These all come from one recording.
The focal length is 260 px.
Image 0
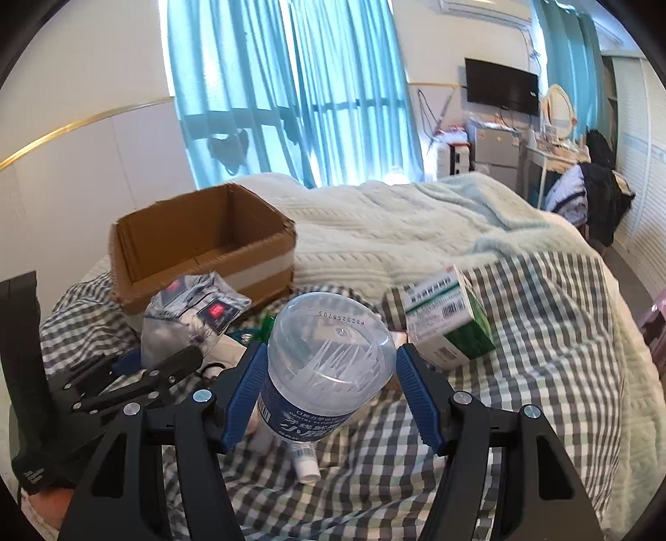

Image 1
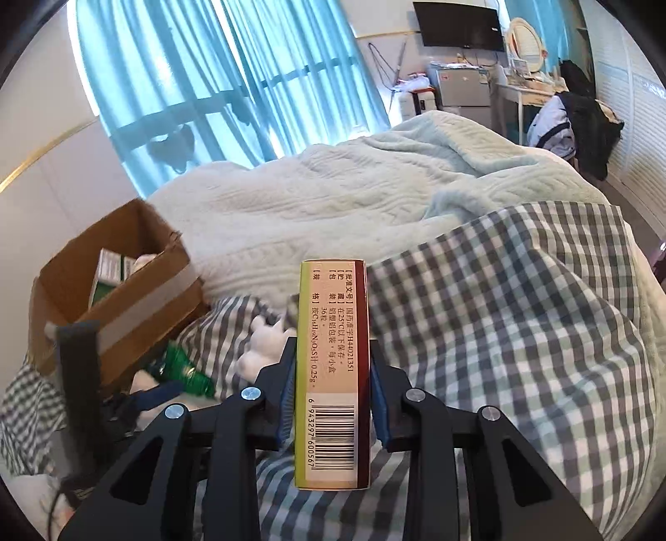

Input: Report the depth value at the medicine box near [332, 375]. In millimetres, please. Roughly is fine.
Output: 97 mm
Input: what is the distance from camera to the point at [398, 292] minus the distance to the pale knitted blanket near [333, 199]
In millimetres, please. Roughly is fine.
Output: -217 mm
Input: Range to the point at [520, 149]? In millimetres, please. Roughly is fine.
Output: 340 mm
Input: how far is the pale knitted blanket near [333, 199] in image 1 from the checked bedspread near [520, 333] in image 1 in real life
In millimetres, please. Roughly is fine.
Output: 372 mm
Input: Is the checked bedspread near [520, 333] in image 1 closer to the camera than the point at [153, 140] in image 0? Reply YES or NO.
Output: YES
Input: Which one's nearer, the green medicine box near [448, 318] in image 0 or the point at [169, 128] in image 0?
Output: The green medicine box near [448, 318] in image 0
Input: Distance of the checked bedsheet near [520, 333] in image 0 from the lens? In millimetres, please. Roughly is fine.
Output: 243 mm
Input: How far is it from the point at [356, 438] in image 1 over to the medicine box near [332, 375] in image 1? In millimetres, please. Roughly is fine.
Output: 28 mm
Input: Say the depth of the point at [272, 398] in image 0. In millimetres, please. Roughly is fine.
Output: 116 mm
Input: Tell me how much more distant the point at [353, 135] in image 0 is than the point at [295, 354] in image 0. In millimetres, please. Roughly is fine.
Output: 2020 mm
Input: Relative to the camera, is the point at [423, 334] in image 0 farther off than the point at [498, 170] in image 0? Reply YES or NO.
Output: NO
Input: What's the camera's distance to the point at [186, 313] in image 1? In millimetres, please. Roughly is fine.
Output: 316 mm
